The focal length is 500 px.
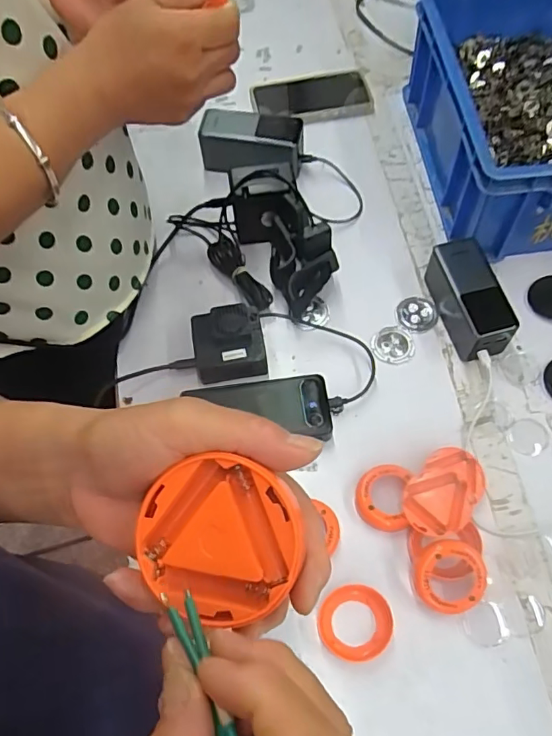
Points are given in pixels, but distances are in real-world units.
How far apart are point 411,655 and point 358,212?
1.781 ft

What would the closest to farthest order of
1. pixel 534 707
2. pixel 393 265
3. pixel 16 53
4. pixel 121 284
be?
pixel 534 707
pixel 16 53
pixel 121 284
pixel 393 265

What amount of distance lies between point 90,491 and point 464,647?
376 mm

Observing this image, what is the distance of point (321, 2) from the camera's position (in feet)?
3.214

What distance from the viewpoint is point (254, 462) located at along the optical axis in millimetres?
190

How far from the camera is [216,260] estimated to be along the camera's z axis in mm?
661

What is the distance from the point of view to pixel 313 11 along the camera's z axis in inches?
37.88

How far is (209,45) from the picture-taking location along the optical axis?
18.35 inches

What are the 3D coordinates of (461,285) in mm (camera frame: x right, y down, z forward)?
(208, -81, 583)

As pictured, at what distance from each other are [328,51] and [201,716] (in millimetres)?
950

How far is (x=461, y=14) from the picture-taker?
77.4cm

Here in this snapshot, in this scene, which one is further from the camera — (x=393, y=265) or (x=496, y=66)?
(x=496, y=66)

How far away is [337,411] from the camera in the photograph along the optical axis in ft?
1.799

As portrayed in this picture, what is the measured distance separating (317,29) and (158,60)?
58.5 centimetres

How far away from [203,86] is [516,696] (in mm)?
589

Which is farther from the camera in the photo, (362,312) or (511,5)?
(511,5)

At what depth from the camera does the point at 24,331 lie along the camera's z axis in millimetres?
528

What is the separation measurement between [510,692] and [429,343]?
0.374m

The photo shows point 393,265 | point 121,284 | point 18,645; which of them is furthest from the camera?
point 393,265

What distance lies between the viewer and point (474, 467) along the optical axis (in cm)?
49.0

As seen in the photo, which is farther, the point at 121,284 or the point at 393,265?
the point at 393,265

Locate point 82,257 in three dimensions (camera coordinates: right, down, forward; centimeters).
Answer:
(-18.9, -9.7, 53.9)

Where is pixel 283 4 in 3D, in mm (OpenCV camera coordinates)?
(18, -570, 983)
